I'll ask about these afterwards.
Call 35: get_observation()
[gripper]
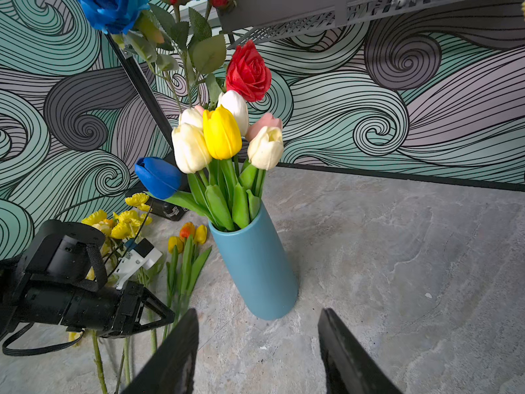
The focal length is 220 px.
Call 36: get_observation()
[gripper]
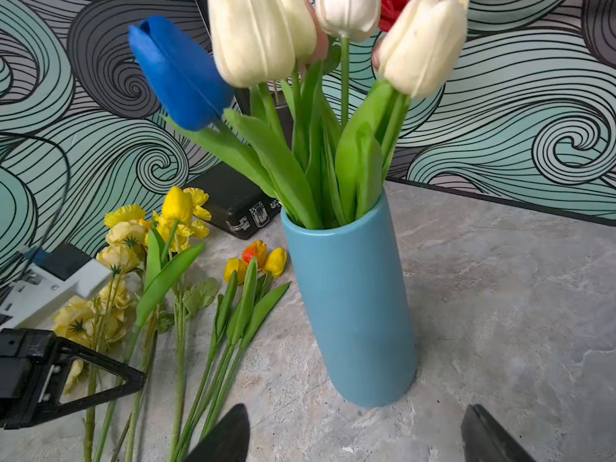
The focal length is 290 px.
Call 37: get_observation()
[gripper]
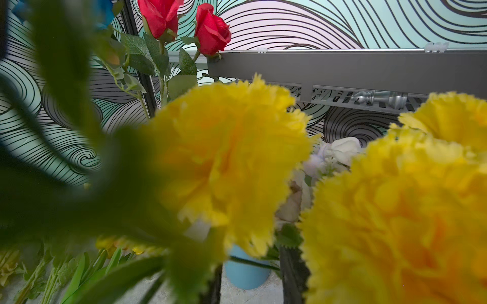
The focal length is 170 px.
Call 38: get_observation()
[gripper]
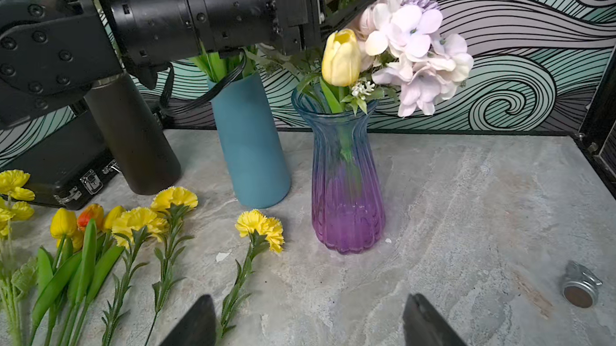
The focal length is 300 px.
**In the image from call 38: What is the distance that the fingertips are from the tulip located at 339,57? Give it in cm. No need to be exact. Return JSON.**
{"estimate_cm": 19}

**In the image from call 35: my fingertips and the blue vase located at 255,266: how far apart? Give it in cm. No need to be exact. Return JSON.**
{"estimate_cm": 20}

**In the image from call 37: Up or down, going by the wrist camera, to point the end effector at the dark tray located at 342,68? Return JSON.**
{"estimate": "up"}

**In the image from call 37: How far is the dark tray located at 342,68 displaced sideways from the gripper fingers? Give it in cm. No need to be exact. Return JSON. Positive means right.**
{"right_cm": 12}

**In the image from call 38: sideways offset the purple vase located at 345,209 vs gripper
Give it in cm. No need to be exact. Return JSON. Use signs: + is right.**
{"right_cm": 5}

